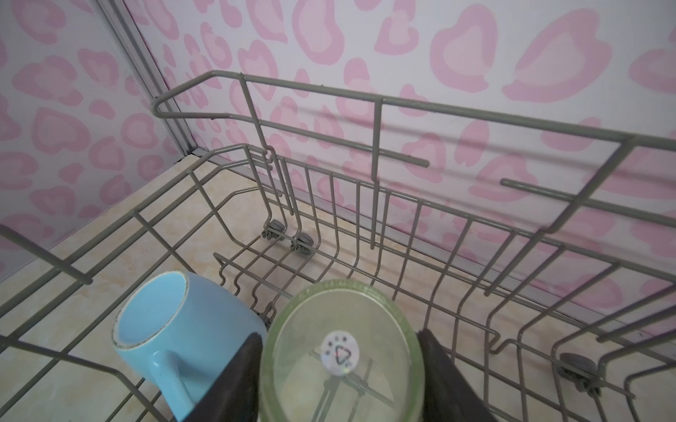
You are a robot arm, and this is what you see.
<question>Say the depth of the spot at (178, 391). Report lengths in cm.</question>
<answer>Depth: 15.5 centimetres.</answer>
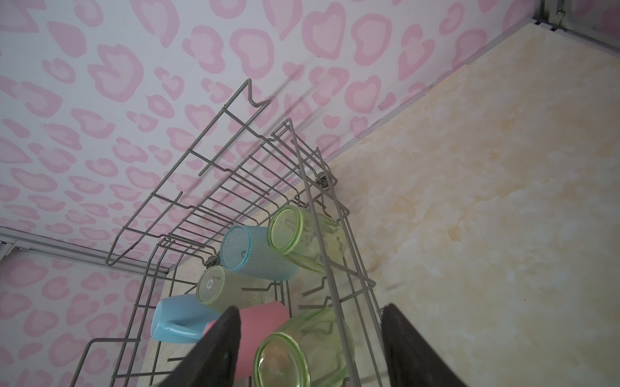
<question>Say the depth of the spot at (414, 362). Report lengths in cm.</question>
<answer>Depth: 6.2 centimetres.</answer>
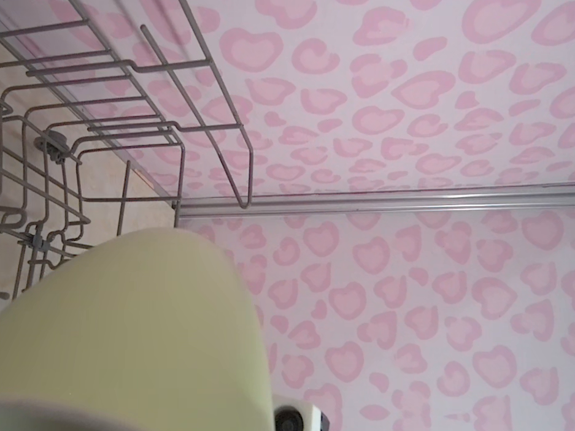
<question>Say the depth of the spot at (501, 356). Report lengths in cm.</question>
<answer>Depth: 75.6 centimetres.</answer>
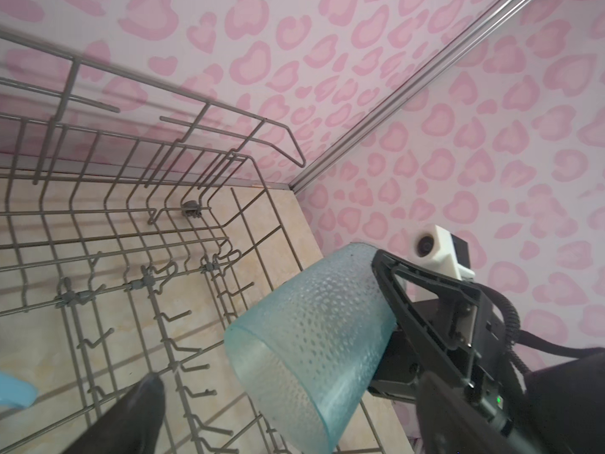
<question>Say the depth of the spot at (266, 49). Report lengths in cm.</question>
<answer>Depth: 43.5 centimetres.</answer>
